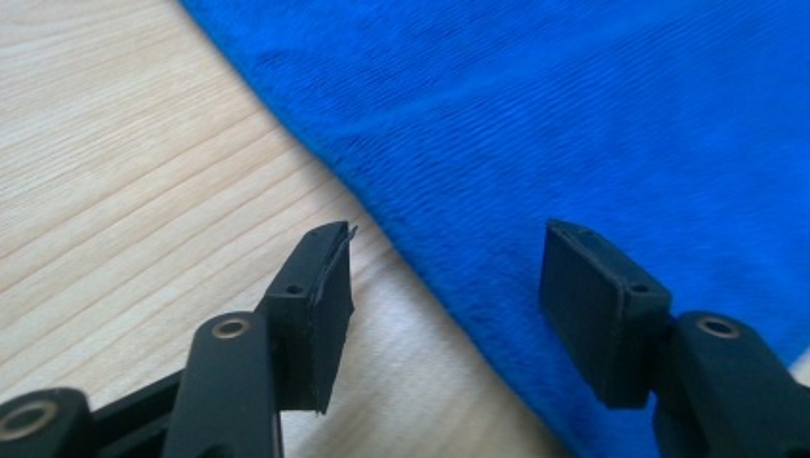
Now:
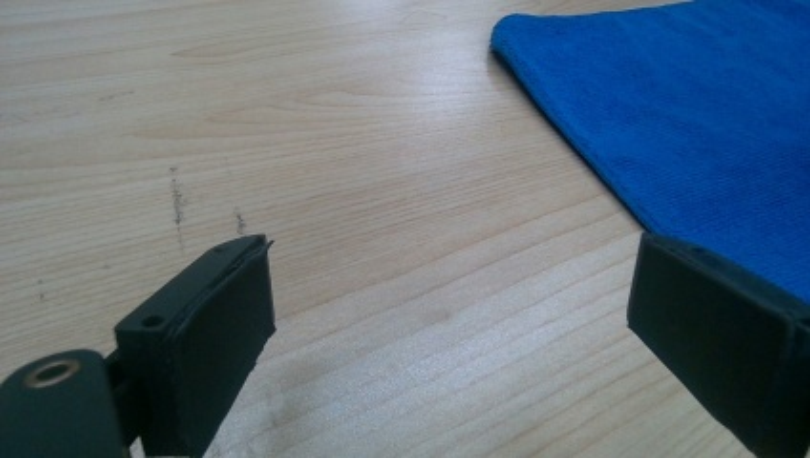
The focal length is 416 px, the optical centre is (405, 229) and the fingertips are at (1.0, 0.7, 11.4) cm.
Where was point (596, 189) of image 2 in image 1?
[251, 107]
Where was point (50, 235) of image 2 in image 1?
out of view
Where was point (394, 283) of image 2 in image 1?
out of view
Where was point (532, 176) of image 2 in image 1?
[169, 111]
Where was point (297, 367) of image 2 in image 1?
out of view
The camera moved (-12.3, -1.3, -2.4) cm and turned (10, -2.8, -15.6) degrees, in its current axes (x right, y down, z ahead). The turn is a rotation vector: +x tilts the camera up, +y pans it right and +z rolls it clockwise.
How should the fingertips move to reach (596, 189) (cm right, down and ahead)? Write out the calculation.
Same point in image 1: (251, 107)
Lens distortion: small
Without the rotation = (251, 107) rotated by (-10, 2.8, 15.6) degrees = (306, 151)
Parallax in x = 306 - 596 = -290 px
Pixels from centre = 306 - 405 = -99 px
Depth = (focal length × move right - pixels from centre × move ahead) / parallax = (416 × (-12.3) - (-99) × (-2.4)) / (-290) = (-5116.8 - 237.6) / (-290) = -5354.4 / (-290) = 18.5 cm
Right of the camera = (x - centre x) × depth / focal length = (596 - 405) × 18.5 / 416 = 8.5 cm
Down from the camera = (y - centre y) × depth / focal length = (189 - 229) × 18.5 / 416 = -1.8 cm
From the fingertips = (right, down, depth) - fingertips = (8.5, -1.8, 18.5) - (1.0, 0.7, 11.4) = (7.5, -2.5, 7.1) cm
Would the fingertips close on that exact spot? no
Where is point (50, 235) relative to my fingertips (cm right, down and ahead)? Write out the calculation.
Same point in image 1: out of view, so can't triangulate
Depth by eye ≈ 14.5 cm
Right of the camera = (x - centre x) × depth / focal length = (50 - 405) × 14.5 / 416 = -12.4 cm
Down from the camera = (y - centre y) × depth / focal length = (235 - 229) × 14.5 / 416 = 0.2 cm
From the fingertips = (right, down, depth) - fingertips = (-12.4, 0.2, 14.5) - (1.0, 0.7, 11.4) = (-13.4, -0.5, 3.1) cm
Would the fingertips close on that exact spot? no
